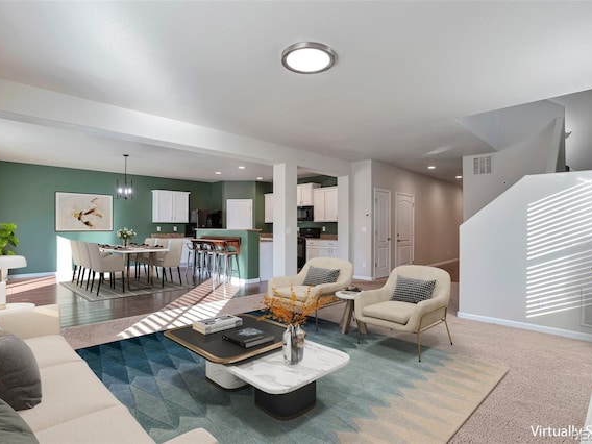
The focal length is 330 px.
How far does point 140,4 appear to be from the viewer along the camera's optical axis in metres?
2.17

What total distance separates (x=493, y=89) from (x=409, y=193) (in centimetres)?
540

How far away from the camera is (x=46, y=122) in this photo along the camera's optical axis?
145 inches

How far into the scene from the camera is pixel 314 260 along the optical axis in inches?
183

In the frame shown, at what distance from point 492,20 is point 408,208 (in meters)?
6.69

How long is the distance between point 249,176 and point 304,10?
7.82 meters

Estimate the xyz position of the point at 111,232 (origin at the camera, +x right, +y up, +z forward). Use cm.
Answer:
(-507, -30, 923)

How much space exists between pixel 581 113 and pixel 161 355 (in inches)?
363

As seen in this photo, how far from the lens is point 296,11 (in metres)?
2.23

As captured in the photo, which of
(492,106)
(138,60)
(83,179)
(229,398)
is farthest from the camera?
(83,179)

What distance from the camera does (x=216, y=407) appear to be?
229cm

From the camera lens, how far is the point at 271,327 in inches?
112

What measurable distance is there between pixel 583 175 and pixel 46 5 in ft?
17.1

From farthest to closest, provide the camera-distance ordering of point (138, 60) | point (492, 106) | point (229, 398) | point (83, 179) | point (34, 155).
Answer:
point (83, 179) → point (34, 155) → point (492, 106) → point (138, 60) → point (229, 398)

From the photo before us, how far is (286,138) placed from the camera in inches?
214

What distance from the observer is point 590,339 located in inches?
140

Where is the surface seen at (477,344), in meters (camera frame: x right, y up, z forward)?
(1.94, -1.31, 3.47)

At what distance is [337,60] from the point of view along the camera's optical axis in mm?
2878

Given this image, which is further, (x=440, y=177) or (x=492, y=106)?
(x=440, y=177)

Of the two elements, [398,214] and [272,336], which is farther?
[398,214]

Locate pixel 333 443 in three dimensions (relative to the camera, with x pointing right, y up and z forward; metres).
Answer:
(0.22, -1.28, 1.90)

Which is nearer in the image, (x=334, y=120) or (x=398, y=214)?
(x=334, y=120)

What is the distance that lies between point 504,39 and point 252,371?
3081 millimetres
